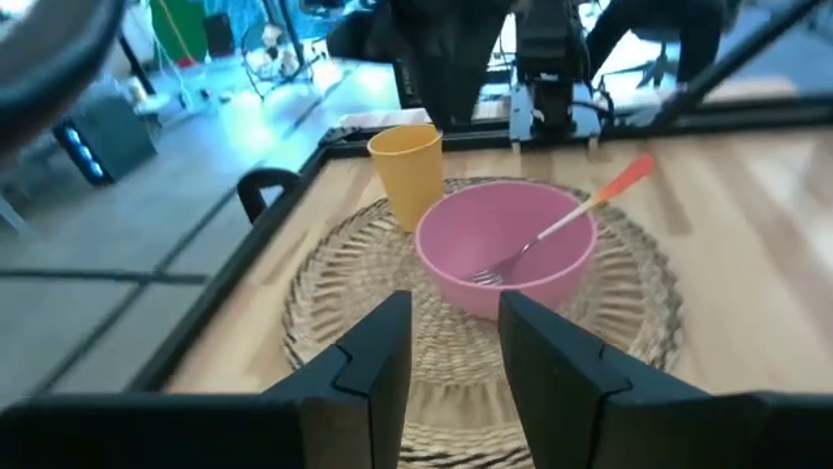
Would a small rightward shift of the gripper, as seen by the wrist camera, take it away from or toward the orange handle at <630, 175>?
toward
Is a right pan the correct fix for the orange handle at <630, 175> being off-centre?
yes
